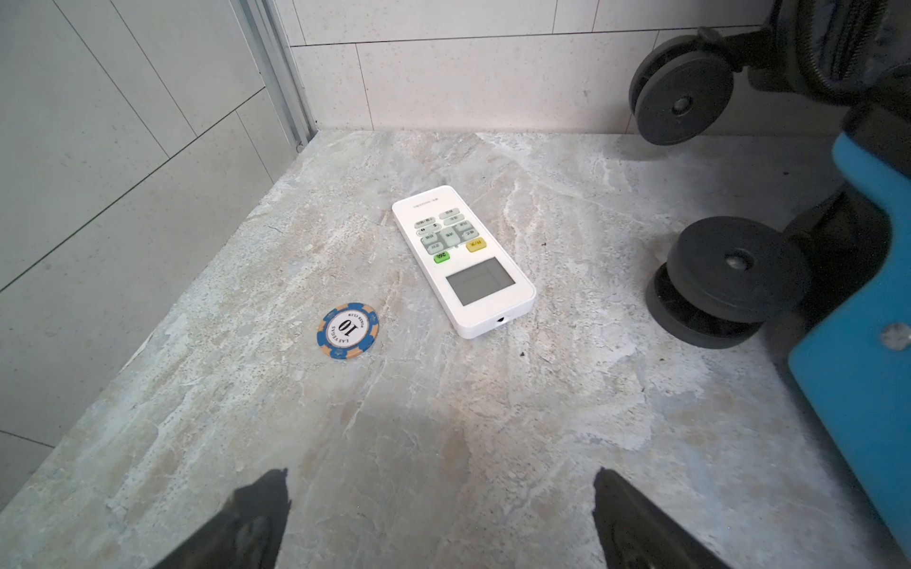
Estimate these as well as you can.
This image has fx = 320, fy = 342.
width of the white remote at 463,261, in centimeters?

5.6 centimeters

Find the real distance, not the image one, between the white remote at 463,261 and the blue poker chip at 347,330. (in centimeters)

8.9 centimeters

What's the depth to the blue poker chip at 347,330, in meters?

0.213 meters

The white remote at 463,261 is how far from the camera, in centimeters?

21.8 centimeters

